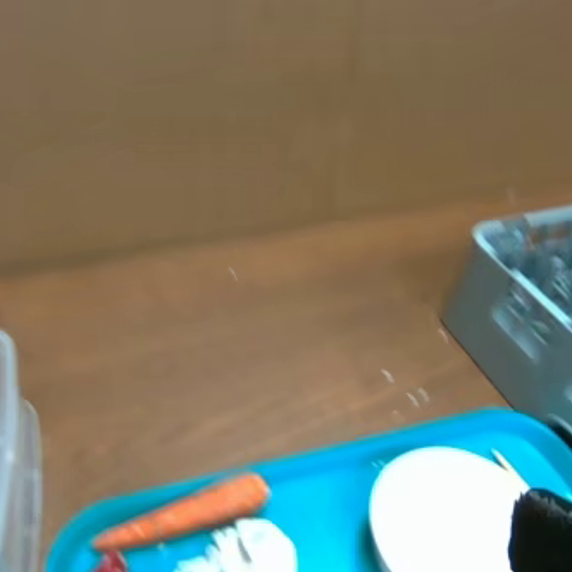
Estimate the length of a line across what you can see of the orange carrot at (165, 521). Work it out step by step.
Actual size ≈ 12.9 cm
Edge pixels: (93, 545), (268, 487)
Apparent size = √((268 − 93)² + (545 − 487)²) = 184 px
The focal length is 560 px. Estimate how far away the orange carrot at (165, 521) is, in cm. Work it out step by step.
Depth = focal length × actual size / apparent size = 560 × 12.9 / 184 = 39.3 cm
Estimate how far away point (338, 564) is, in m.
0.393
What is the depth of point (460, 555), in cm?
35.3
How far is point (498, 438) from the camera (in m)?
0.475
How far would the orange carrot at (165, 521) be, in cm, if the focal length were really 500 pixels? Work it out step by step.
Depth = focal length × actual size / apparent size = 500 × 12.9 / 184 = 35.1 cm
